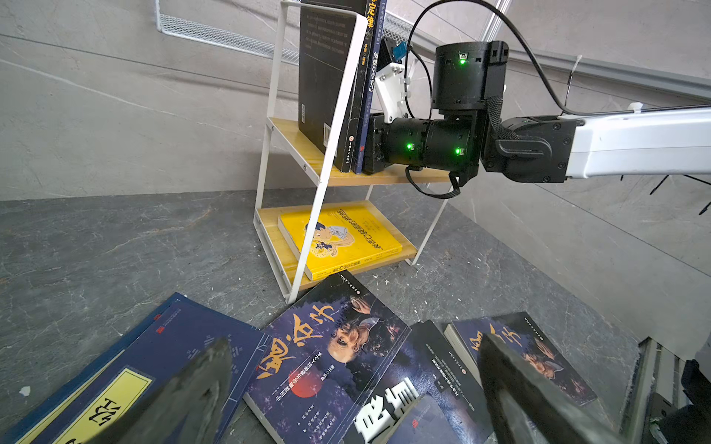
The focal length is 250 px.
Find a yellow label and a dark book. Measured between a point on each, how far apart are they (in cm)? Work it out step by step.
Yellow label: pixel (119, 395), depth ≈ 23.5 cm
Dark book: pixel (339, 336), depth ≈ 33.7 cm
Difference across the image ≈ 20.2 cm
Depth difference = 33.7 - 23.5 = 10.2 cm
Straight-line distance = sqrt(difference across the image^2 + depth difference^2) = sqrt(20.2^2 + 10.2^2) = 22.6 cm
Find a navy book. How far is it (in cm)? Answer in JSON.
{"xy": [189, 326], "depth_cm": 29.5}
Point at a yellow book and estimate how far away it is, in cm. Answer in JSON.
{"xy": [351, 241], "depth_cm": 47.3}
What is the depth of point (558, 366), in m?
0.425
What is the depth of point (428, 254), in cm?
60.7
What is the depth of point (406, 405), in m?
0.304
